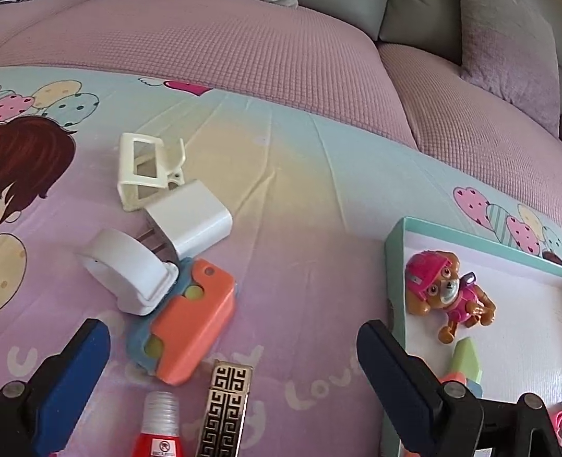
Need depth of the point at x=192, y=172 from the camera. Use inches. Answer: Depth: 9.3 inches.
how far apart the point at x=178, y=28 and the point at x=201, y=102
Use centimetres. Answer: About 24.1 centimetres apart.
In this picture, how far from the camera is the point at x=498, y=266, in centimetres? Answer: That's 24.7 centimetres.
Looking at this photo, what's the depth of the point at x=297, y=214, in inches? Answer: Approximately 9.3 inches.
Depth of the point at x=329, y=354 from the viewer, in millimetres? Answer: Roughly 181 millimetres from the viewpoint.
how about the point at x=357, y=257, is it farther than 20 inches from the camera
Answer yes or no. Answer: no
